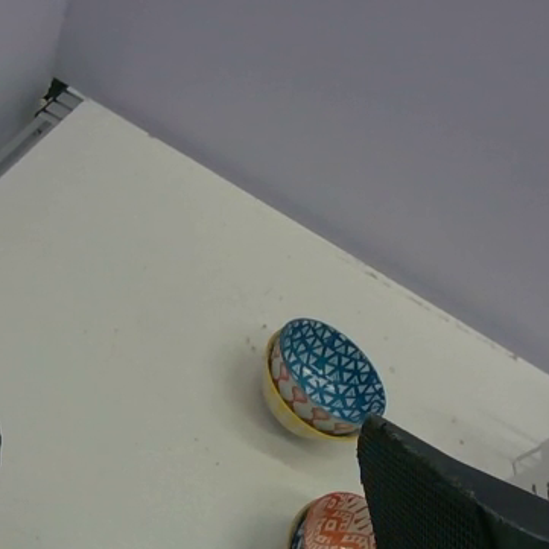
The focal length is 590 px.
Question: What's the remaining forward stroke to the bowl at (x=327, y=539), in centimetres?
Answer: approx. 12.9 centimetres

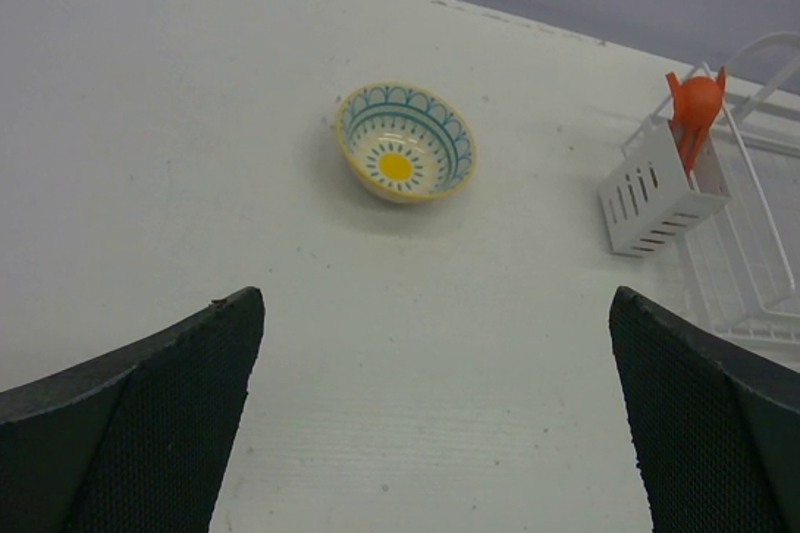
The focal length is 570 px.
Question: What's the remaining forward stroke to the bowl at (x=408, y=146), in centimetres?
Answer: approx. 33.6 centimetres

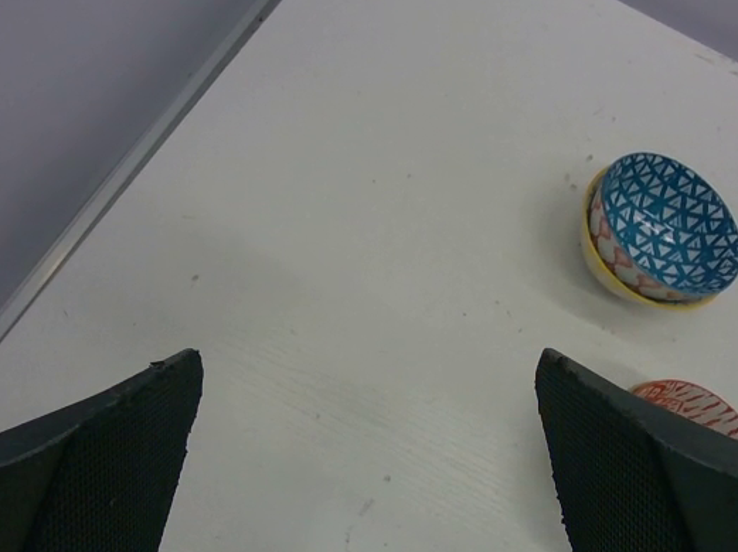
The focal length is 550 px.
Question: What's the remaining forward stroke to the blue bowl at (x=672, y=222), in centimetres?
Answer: approx. 25.3 centimetres

